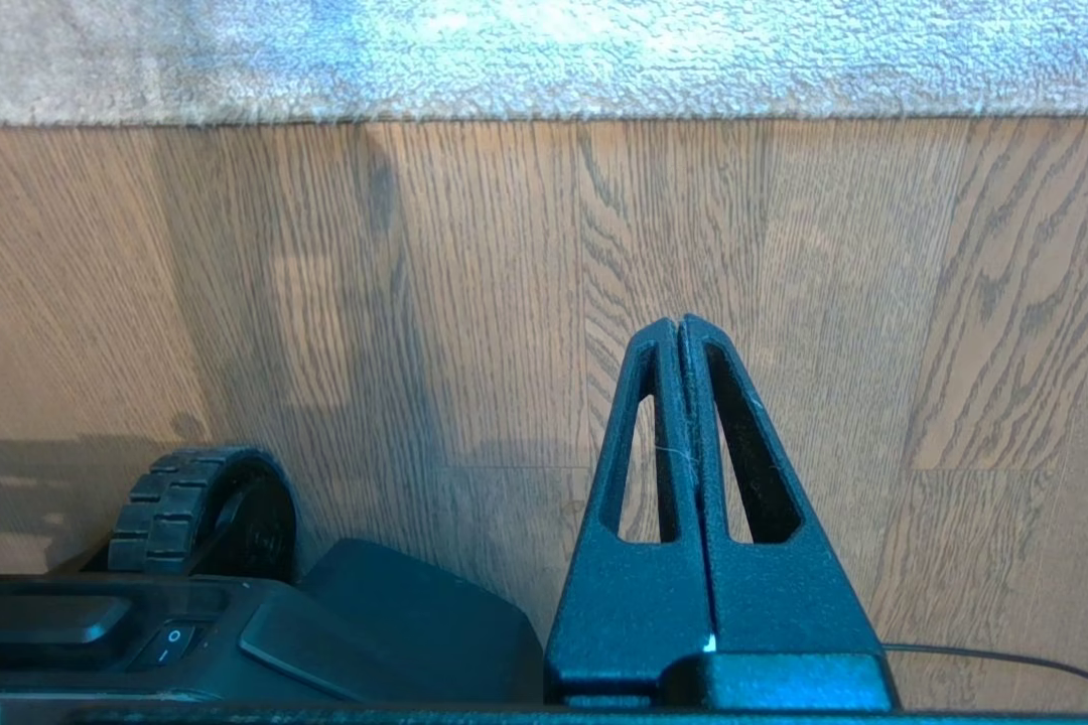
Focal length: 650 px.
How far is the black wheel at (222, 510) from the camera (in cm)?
47.2
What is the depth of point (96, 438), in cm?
53.3
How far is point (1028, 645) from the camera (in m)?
0.596
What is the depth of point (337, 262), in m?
0.461
